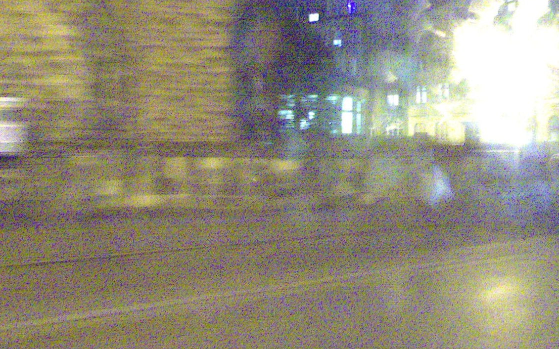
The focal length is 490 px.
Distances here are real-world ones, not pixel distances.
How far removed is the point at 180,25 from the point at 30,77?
405 centimetres

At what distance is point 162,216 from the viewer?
8726 millimetres

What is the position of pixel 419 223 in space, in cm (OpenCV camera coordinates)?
(237, 80, 808)

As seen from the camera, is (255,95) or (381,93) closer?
(255,95)

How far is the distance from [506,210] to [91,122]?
8.45m

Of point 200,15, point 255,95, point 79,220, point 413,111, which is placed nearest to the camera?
point 79,220

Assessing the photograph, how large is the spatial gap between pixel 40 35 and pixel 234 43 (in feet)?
17.8

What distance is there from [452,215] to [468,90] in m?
41.5

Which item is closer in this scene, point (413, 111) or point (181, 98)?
point (181, 98)

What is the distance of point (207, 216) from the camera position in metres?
8.93

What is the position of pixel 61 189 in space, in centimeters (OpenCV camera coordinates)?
(-392, 23, 947)

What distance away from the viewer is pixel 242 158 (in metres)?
9.20

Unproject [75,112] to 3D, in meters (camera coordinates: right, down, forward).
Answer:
(-3.86, -1.16, 9.85)

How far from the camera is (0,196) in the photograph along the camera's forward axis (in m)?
9.47

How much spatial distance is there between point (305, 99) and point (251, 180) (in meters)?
7.46

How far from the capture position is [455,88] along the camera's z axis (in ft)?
155

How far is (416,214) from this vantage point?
28.5ft

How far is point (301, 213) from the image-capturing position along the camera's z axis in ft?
28.4

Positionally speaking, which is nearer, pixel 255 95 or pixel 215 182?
pixel 215 182

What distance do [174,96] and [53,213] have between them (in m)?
4.64

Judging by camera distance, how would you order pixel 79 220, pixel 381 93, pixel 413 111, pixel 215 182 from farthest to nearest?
pixel 381 93, pixel 413 111, pixel 215 182, pixel 79 220

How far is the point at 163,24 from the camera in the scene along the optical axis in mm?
12398

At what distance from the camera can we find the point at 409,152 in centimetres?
1041
